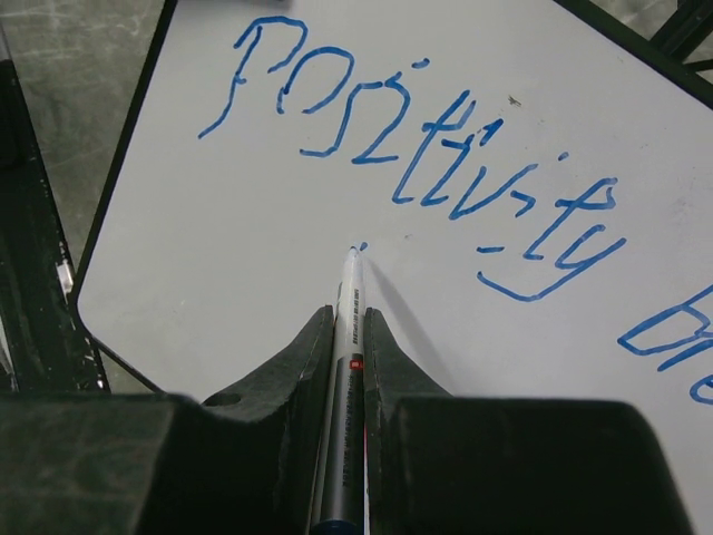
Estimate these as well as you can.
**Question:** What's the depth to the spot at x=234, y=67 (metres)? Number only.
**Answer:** 0.196

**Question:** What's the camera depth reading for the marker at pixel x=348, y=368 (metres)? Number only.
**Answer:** 0.116

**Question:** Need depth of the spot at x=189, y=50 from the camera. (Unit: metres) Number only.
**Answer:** 0.199

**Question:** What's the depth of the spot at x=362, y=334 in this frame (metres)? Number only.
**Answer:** 0.132

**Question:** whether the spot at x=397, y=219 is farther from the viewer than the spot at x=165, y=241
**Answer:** Nope.

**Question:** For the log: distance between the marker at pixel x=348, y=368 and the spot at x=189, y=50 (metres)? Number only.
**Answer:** 0.168

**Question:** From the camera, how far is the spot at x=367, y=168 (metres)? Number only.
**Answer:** 0.194

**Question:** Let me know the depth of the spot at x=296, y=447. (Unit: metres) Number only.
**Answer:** 0.074

